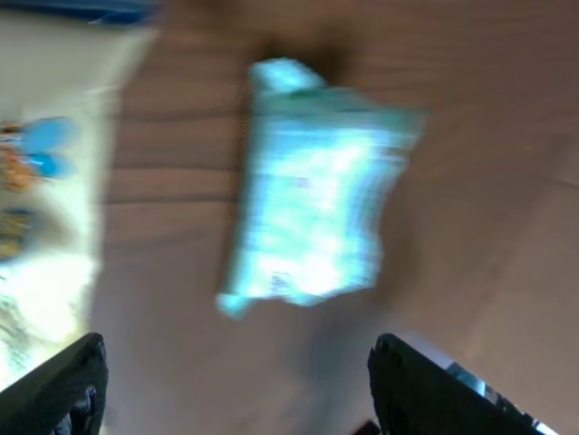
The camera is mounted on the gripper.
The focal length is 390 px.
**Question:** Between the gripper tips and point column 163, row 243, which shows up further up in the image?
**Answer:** Point column 163, row 243

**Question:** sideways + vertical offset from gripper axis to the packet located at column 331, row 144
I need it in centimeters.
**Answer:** 3.7 centimetres right, 3.1 centimetres up

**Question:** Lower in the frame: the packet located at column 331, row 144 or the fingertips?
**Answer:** The fingertips

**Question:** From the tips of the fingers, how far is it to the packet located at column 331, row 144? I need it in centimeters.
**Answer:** Approximately 9.2 centimetres

